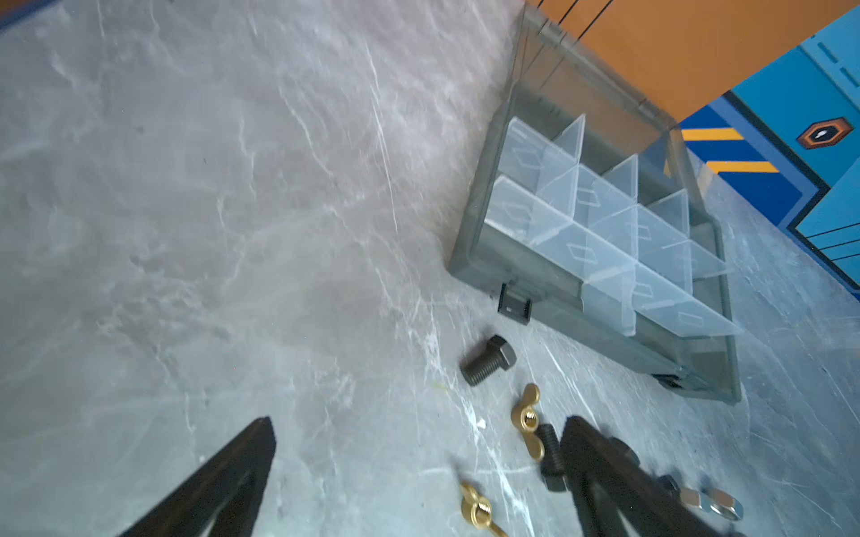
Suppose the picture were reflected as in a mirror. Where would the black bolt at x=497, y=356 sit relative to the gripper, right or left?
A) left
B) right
A
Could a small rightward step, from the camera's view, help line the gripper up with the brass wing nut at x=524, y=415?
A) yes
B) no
A
